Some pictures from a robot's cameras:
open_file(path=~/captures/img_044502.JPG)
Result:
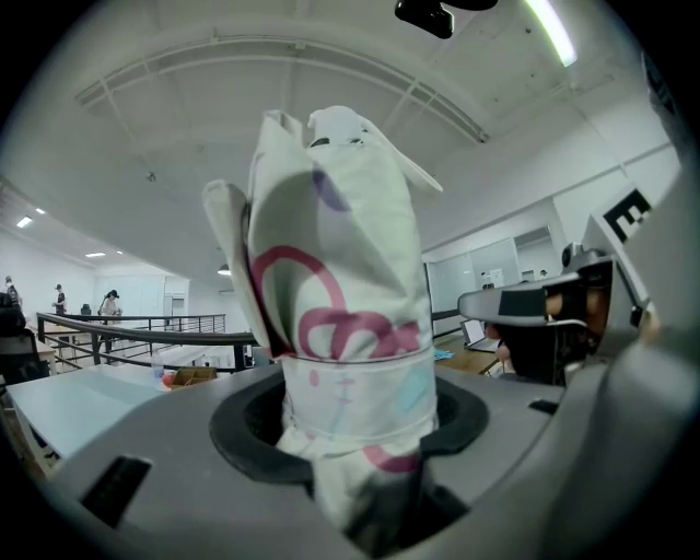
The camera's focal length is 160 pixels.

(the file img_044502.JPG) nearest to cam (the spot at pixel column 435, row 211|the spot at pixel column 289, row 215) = the spot at pixel column 289, row 215
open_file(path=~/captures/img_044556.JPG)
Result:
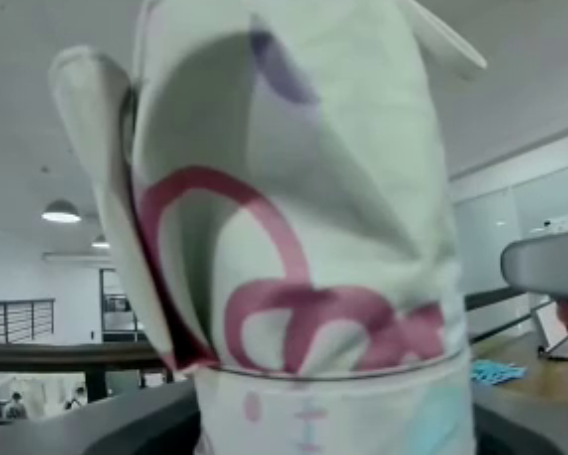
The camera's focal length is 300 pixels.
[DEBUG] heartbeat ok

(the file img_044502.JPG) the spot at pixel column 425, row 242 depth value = 3.40 m
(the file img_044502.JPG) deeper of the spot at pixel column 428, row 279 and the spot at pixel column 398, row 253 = the spot at pixel column 428, row 279
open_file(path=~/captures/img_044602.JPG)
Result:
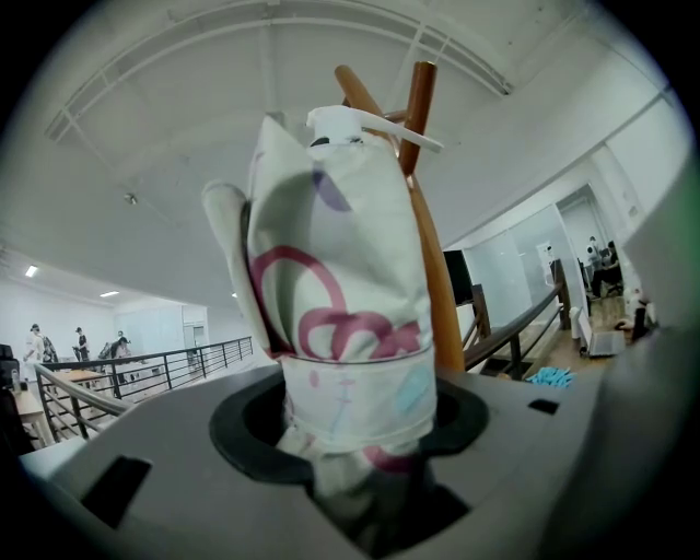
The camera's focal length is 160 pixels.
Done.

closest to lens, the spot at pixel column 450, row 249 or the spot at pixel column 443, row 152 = the spot at pixel column 443, row 152
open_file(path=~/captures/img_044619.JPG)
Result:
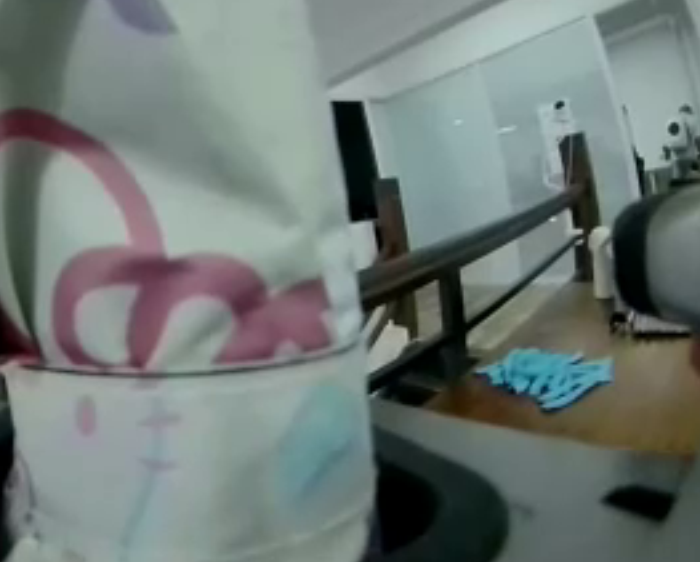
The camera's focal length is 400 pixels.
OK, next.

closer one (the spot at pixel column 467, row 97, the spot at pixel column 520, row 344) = the spot at pixel column 520, row 344
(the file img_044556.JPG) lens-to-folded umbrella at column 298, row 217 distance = 0.06 m
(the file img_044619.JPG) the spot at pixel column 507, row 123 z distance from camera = 4.50 m
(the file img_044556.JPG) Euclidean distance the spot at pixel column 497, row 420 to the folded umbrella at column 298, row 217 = 0.08 m
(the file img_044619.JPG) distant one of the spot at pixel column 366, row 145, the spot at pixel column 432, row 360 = the spot at pixel column 366, row 145
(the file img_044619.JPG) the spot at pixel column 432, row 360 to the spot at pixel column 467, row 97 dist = 4.32 m
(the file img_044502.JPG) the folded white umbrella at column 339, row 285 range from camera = 0.06 m
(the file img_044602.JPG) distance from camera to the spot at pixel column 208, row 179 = 1.86 m
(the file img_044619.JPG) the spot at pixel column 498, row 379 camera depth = 0.98 m
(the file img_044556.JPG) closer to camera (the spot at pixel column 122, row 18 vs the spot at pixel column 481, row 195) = the spot at pixel column 122, row 18
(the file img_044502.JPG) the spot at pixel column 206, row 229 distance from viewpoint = 3.42 m
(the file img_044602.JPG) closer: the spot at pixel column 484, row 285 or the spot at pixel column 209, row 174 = the spot at pixel column 209, row 174
